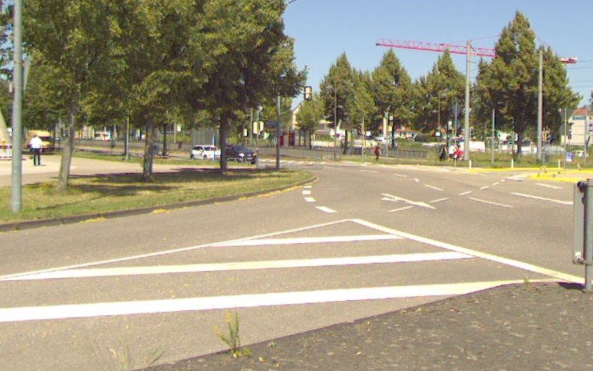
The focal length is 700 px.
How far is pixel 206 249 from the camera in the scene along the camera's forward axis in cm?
919

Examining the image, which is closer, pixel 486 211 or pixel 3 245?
pixel 3 245

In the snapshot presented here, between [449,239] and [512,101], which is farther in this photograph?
[512,101]

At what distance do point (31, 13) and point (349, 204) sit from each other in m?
9.74

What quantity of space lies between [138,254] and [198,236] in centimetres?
157

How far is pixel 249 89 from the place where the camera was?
29.4 metres

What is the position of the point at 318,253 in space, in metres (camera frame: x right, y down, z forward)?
(0.28, 0.83, 9.10)

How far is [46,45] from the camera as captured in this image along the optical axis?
1903 cm

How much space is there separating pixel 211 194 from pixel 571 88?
62.8m

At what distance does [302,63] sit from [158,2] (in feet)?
47.2

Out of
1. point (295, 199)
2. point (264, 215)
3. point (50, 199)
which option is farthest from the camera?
point (295, 199)

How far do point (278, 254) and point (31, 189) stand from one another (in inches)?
447

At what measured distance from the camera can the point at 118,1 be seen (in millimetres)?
18718

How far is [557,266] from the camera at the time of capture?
8.39m

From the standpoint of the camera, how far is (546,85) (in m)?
69.0

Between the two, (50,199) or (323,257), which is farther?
(50,199)

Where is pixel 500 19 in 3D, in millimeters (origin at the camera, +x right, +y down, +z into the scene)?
(21421, -16782, 73534)

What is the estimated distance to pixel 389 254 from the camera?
8.96m

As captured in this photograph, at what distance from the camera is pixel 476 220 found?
1279 centimetres

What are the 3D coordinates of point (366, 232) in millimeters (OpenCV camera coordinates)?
(1101, 704, 11172)

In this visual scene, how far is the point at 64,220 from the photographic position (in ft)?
41.1

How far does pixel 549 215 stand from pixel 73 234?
8653mm

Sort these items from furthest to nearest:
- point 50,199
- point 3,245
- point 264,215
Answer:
point 50,199 → point 264,215 → point 3,245
